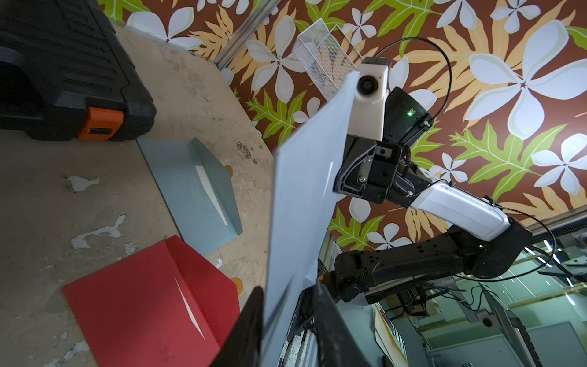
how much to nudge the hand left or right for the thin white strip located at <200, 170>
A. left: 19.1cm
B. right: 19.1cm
A
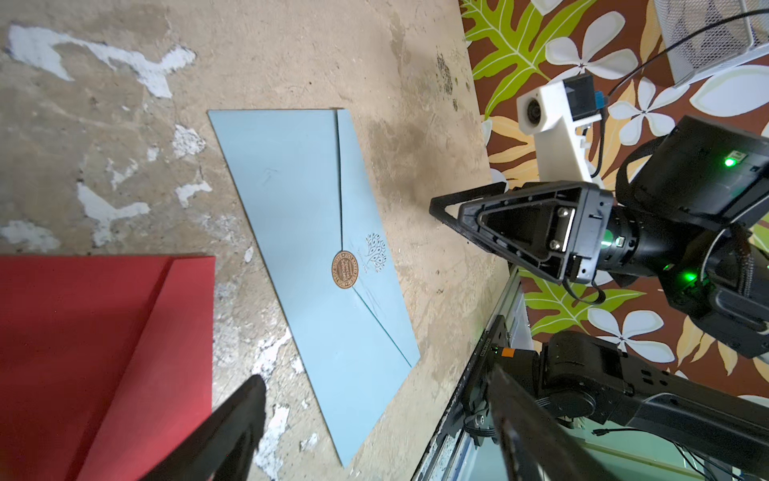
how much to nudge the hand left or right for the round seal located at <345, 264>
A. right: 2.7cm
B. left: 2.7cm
B
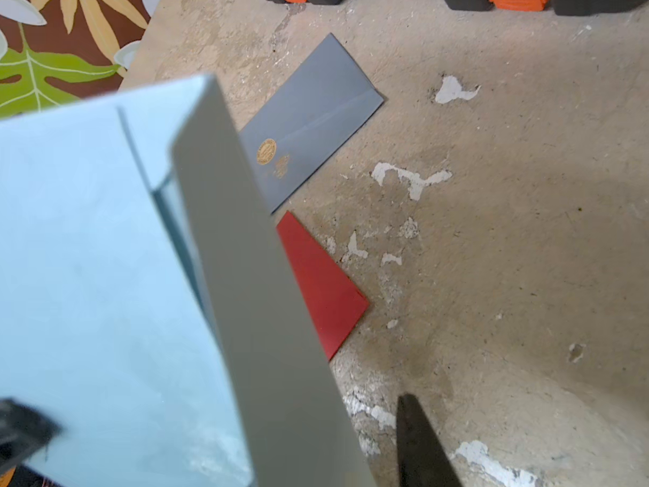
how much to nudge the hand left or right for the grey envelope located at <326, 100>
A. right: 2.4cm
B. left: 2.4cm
B
